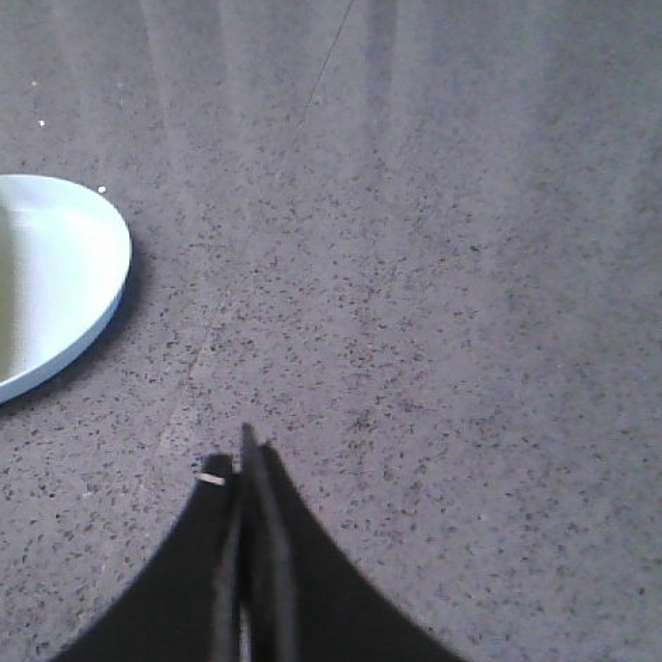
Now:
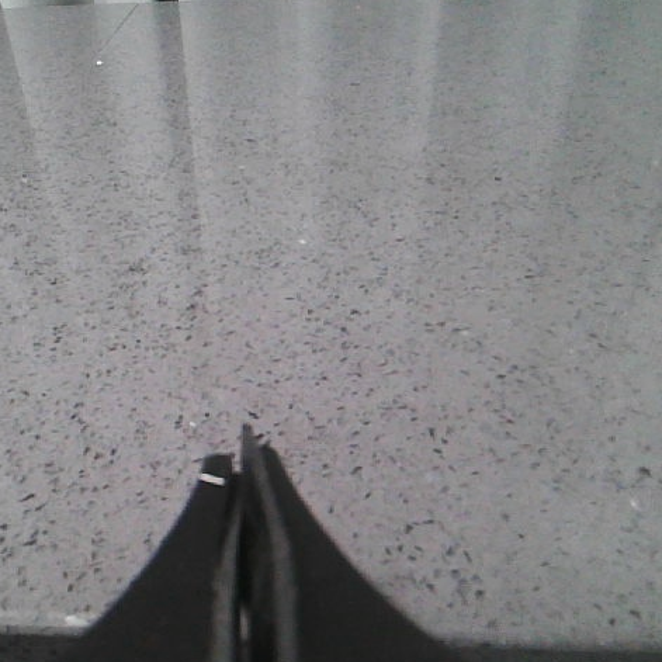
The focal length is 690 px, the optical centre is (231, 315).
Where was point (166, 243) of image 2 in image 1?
[390, 392]
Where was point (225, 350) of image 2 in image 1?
[446, 552]
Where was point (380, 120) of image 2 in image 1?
[614, 234]
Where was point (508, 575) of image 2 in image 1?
out of view
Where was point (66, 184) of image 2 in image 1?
[294, 289]
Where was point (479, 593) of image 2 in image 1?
out of view
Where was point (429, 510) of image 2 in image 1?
out of view
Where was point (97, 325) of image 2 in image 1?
[331, 492]
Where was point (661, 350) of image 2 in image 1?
out of view
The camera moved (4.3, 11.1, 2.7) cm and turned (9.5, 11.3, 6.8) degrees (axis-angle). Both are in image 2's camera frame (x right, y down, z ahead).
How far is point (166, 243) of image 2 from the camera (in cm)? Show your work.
Same point in image 1: (390, 392)
Lens distortion: small
Corrected for the turn = (390, 392) rotated by (-9.5, -11.3, -6.8) degrees = (269, 496)
Shift in y = 496 - 243 = 253 px
Pixels from centre = 496 - 315 = 181 px
Depth = (focal length * move down - pixels from centre * move ahead) / shift = (690 * 11.1 - 181 * 2.7) / 253 = (7659 - 488.7) / 253 = 7170.3 / 253 = 28.3 cm
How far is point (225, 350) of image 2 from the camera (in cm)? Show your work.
Same point in image 1: (446, 552)
Lens distortion: small
Corrected for the turn = (446, 552) rotated by (-9.5, -11.3, -6.8) degrees = (347, 654)
Shift in y = 654 - 350 = 304 px
Pixels from centre = 654 - 315 = 339 px
Depth = (focal length * move down - pixels from centre * move ahead) / shift = (690 * 11.1 - 339 * 2.7) / 304 = (7659 - 915.3) / 304 = 6743.7 / 304 = 22.2 cm
